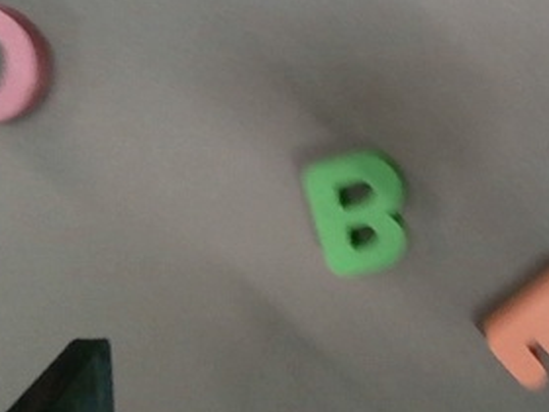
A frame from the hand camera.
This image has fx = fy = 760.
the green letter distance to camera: 0.21 metres
